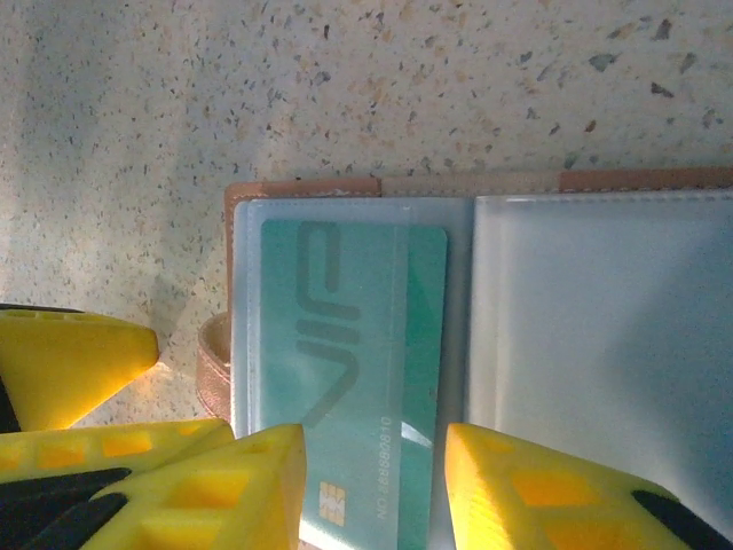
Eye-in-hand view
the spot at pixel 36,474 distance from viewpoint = 8.2 cm
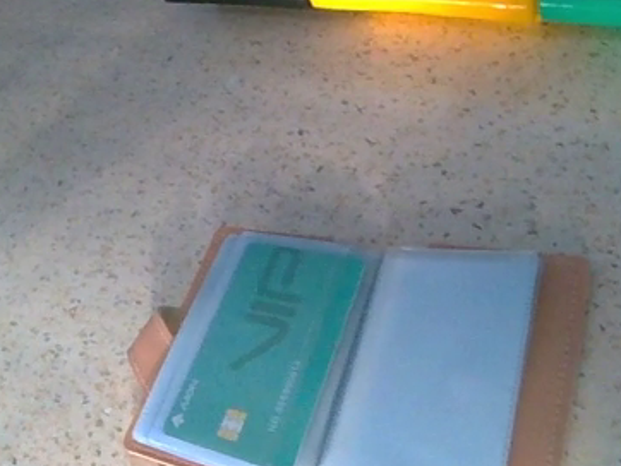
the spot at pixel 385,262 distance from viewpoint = 26.0 cm
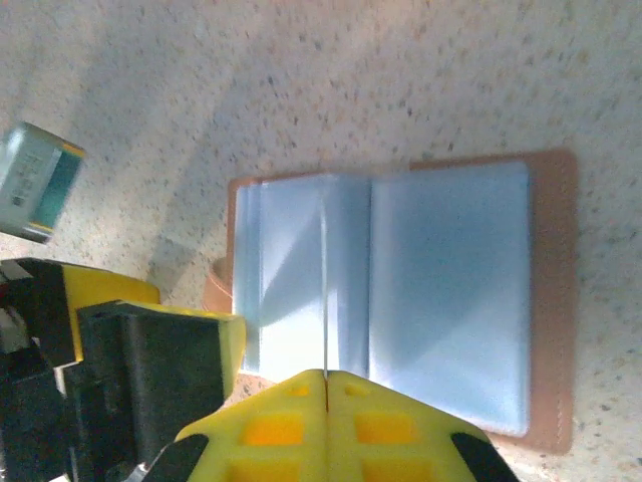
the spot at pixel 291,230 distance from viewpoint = 18.6 cm
